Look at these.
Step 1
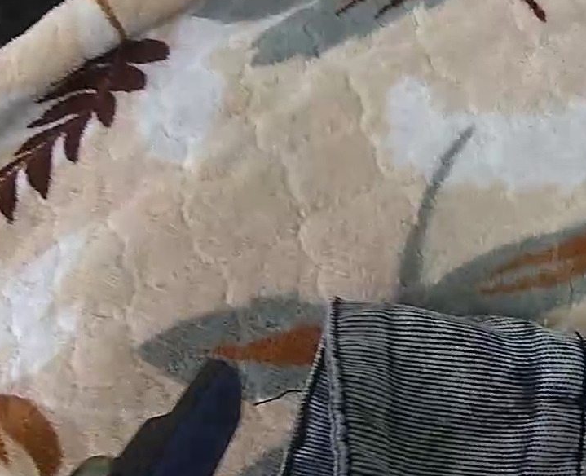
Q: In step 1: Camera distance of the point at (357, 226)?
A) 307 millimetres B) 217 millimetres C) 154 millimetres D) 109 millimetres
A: C)
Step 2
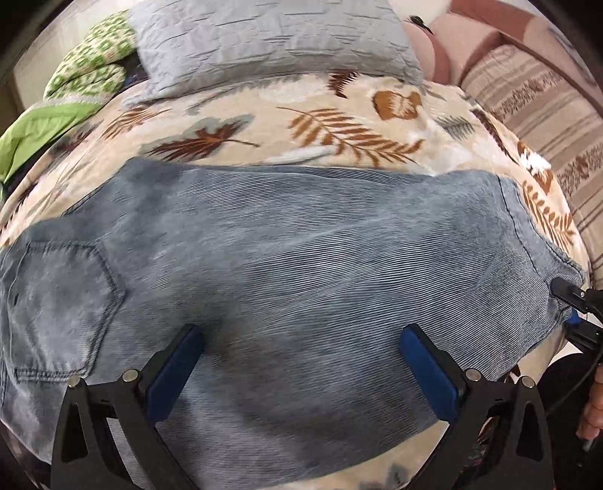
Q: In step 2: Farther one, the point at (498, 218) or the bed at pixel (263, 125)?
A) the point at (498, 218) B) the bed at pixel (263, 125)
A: B)
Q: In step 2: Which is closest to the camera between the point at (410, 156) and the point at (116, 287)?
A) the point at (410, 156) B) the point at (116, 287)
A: B)
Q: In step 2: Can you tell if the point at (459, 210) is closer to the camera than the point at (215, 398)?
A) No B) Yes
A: A)
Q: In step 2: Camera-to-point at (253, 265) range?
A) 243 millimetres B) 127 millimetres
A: B)
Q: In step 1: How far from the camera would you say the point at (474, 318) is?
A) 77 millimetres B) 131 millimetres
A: B)
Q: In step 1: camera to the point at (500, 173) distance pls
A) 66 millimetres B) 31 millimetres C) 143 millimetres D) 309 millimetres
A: C)
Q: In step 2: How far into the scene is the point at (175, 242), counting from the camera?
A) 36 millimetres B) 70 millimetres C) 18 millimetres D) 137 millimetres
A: D)
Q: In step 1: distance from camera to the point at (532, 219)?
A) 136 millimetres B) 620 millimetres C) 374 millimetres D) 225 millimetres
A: A)
